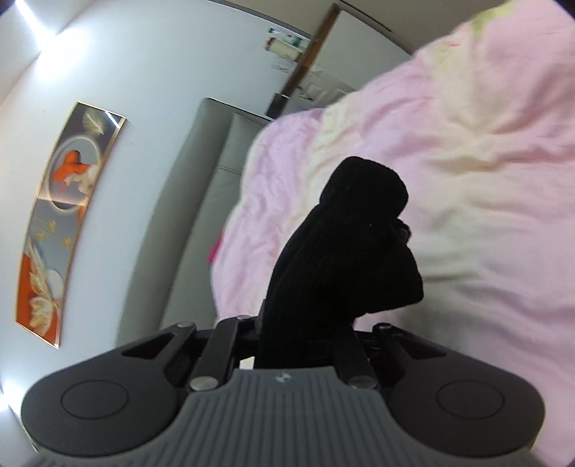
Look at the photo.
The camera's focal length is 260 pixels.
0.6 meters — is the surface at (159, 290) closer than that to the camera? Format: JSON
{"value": false}
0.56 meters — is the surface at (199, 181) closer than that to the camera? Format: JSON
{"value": false}
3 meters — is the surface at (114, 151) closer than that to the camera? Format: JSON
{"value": true}
